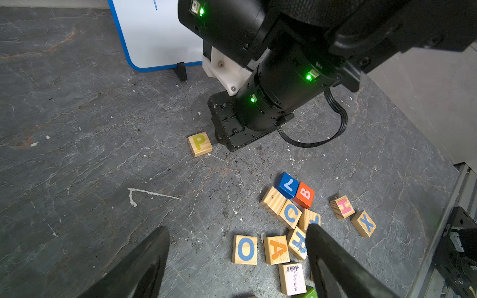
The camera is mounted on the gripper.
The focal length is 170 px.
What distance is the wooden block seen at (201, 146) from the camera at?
About 25.9 centimetres

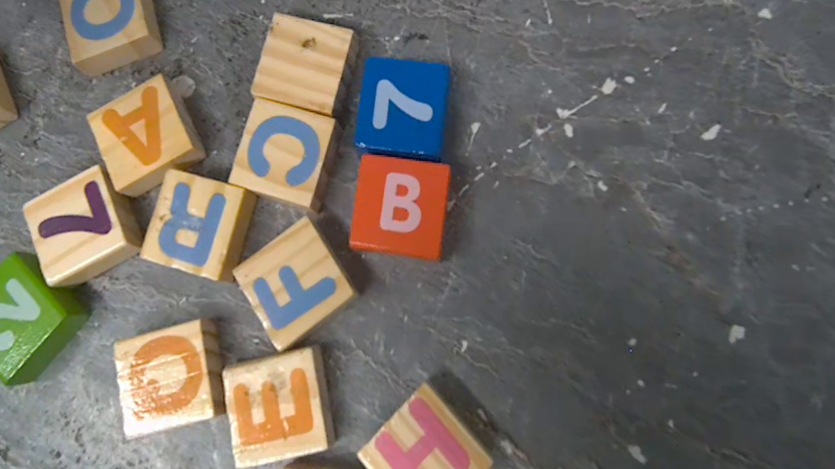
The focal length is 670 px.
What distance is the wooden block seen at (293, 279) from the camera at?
About 21.6 centimetres

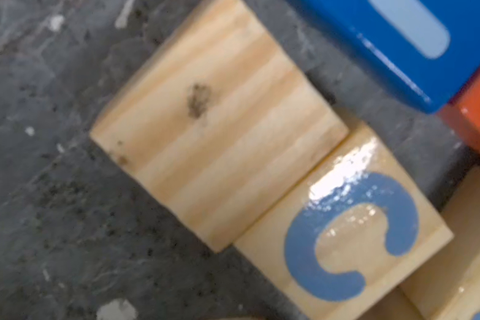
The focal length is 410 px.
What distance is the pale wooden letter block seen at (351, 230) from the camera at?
About 7.4 centimetres

